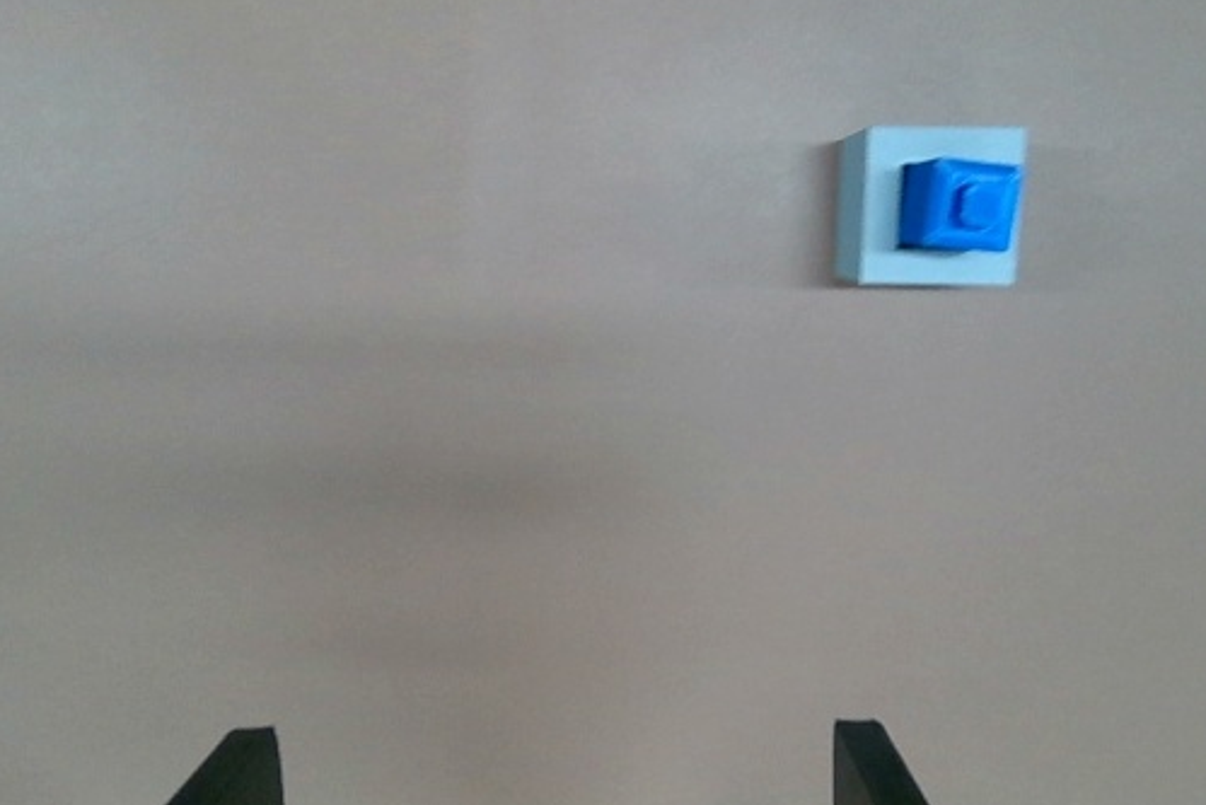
range to the small bright-blue plastic block at x=955, y=201	50 centimeters
the small bright-blue plastic block at x=955, y=201 grasp width	6 centimeters
